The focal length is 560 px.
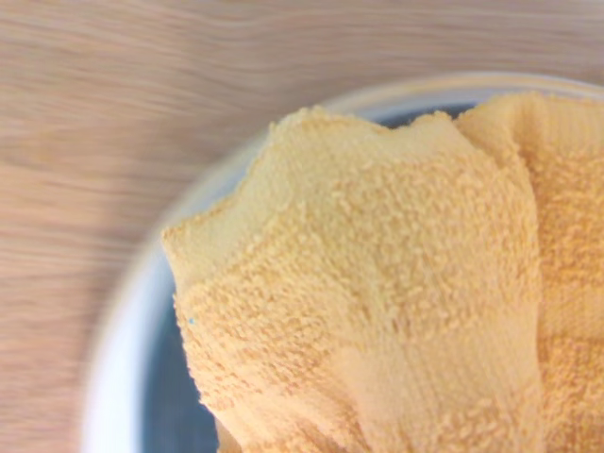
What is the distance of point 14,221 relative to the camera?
0.652 feet

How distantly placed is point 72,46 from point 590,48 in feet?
0.56

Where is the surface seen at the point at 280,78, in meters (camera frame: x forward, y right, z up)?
(0.189, -0.010, 0.050)

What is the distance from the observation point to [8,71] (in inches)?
7.69

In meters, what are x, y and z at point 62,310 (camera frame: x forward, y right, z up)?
(0.199, -0.086, -0.028)

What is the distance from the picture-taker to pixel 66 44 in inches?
7.60

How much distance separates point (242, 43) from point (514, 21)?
88 mm

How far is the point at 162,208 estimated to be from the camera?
0.19 metres

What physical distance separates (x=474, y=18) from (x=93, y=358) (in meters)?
0.17

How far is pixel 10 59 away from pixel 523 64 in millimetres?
170

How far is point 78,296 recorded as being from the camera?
0.649ft

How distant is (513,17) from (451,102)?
1.31 inches

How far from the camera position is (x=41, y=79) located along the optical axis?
0.641ft

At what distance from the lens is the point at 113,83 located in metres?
0.19

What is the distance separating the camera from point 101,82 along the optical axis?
194 mm

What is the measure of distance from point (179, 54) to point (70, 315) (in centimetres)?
9.8

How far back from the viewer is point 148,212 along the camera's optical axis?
194 mm

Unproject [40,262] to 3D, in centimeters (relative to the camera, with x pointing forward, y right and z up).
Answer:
(19.9, -9.4, -1.2)
